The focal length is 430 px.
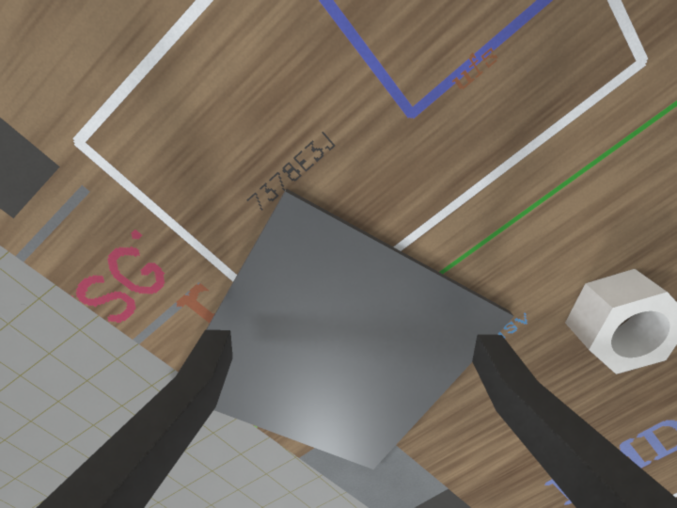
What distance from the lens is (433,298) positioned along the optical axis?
0.521 ft

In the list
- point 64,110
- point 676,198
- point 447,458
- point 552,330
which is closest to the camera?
point 64,110

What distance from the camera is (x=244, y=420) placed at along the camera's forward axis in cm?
18.2

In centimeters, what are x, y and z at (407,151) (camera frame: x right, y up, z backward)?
(2.2, 3.3, -13.7)

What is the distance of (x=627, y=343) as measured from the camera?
6.51 inches

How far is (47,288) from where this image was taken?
15.5 cm

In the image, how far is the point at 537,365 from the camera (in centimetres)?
18.1

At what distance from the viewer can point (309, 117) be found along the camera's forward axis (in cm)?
13.1

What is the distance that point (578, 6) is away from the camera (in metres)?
0.121

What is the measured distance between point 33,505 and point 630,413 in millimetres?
288

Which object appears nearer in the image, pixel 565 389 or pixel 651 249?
pixel 651 249

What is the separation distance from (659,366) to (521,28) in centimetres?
15.5

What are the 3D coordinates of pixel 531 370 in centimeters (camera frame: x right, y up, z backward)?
(8.3, -5.0, -18.2)

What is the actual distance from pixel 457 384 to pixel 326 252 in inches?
3.41

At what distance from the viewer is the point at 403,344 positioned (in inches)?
6.60

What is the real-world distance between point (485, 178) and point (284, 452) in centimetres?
15.0

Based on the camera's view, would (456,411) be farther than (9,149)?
Yes
